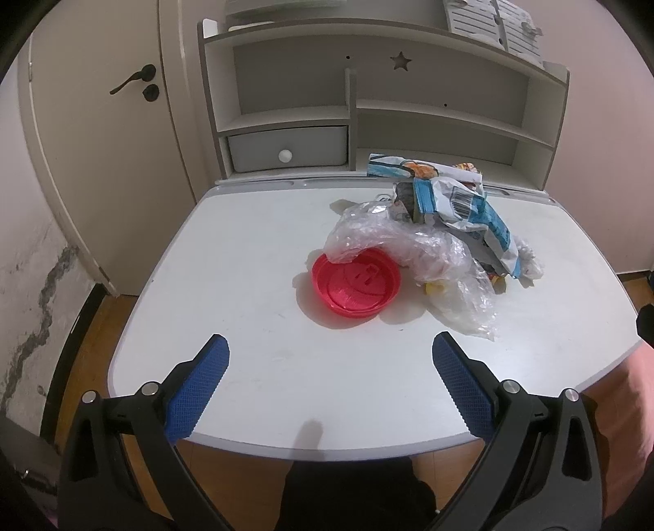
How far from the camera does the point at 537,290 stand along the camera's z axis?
23.4 centimetres

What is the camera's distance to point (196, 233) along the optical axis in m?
0.332

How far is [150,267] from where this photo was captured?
2.907 feet

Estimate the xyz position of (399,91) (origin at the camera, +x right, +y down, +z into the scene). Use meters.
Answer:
(0.165, -0.393, 0.453)

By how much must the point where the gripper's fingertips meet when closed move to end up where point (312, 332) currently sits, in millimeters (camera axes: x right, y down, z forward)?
(-13, 25, 88)

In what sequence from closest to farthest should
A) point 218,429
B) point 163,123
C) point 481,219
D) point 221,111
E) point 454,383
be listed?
point 454,383, point 218,429, point 481,219, point 221,111, point 163,123

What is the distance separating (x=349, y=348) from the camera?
206mm

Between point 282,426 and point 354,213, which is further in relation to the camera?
point 354,213

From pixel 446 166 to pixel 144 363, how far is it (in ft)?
1.308

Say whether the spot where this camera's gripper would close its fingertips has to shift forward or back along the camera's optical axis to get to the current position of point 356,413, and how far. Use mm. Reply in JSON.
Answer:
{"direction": "forward", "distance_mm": 35}

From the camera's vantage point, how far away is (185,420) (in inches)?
2.45

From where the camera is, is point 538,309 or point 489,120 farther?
point 489,120

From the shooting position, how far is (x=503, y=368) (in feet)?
0.575

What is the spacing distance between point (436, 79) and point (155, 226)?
3.169 ft

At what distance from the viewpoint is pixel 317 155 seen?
1.484 ft

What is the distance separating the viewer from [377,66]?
41.4cm

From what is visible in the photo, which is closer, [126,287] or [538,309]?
[538,309]

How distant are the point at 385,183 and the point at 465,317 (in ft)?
0.942

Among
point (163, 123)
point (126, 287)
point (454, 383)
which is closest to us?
point (454, 383)

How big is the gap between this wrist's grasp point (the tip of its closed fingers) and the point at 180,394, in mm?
82

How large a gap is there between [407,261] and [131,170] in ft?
2.785

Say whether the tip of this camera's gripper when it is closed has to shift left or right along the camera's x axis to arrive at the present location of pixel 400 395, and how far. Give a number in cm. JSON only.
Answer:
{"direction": "right", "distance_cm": 5.8}

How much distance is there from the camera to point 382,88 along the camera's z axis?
451mm

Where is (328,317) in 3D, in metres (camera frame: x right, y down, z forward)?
(0.001, 0.048, 0.229)

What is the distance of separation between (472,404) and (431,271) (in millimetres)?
147

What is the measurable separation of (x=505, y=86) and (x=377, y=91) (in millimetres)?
355

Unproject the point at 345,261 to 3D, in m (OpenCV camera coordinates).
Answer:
(0.017, -0.004, 0.234)
